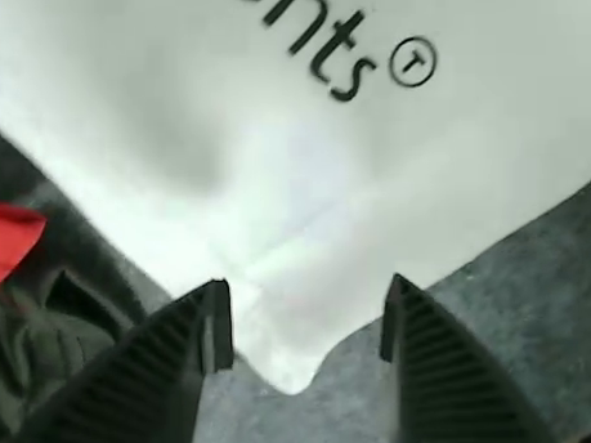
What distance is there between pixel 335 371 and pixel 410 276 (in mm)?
47

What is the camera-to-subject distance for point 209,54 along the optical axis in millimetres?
143

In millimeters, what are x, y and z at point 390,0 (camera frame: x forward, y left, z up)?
(145, -24, 55)

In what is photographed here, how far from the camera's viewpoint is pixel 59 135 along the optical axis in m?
0.149

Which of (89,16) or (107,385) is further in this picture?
(89,16)

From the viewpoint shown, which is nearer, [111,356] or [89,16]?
[111,356]

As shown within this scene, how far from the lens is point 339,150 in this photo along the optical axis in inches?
6.33

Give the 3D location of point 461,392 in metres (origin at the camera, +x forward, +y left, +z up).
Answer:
(0.093, -0.026, -0.027)

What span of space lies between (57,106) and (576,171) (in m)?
0.147

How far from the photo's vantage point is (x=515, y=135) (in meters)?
0.166

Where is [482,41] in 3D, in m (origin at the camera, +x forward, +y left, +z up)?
(0.152, -0.048, 0.047)

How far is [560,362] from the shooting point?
219 mm

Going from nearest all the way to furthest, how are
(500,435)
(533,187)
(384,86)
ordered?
(500,435) < (384,86) < (533,187)

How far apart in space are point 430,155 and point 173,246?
79 mm

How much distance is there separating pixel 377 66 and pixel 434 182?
0.039 metres

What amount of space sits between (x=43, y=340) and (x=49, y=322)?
1.4 centimetres

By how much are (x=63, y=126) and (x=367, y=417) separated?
149 millimetres

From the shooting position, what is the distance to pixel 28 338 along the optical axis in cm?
17.7

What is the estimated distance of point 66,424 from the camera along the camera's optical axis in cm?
8.7

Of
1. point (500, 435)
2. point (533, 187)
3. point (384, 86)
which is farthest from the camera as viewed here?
point (533, 187)

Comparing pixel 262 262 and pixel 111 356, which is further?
pixel 262 262

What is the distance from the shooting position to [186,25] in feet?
0.458

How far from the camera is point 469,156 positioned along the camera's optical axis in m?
0.167
